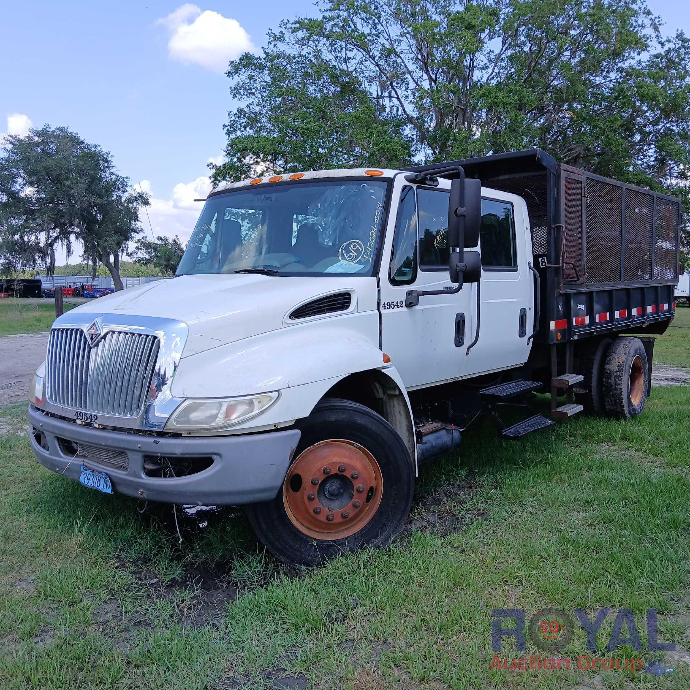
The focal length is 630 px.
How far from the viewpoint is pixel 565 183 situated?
5926mm

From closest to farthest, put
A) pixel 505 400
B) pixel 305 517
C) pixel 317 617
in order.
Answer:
pixel 317 617 < pixel 305 517 < pixel 505 400

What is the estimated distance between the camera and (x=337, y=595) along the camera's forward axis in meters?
3.39

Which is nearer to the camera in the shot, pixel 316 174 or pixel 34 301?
pixel 316 174

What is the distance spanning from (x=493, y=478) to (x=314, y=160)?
1669cm

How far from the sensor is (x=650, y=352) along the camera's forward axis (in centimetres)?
832

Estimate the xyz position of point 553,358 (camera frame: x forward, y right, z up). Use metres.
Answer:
(6.25, 2.05, -0.14)

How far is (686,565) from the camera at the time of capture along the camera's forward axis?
368 cm

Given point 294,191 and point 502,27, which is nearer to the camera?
point 294,191

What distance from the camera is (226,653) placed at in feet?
9.66

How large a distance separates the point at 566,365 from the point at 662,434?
124 centimetres

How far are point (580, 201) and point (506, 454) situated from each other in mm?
2573

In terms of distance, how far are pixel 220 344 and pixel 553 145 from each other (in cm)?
2167

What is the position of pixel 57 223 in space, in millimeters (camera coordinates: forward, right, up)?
(39188, -17784, 7491)

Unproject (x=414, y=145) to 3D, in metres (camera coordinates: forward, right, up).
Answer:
(23.16, 2.55, 7.27)

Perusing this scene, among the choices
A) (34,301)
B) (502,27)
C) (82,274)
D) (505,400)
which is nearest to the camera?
(505,400)

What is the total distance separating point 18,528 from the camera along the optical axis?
14.1ft

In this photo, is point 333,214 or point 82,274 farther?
point 82,274

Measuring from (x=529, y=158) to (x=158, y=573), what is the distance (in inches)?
177

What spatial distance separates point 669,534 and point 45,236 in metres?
41.7

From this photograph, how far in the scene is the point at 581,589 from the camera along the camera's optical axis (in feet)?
11.2

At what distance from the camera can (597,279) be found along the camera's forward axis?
6727mm

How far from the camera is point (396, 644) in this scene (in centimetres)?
300
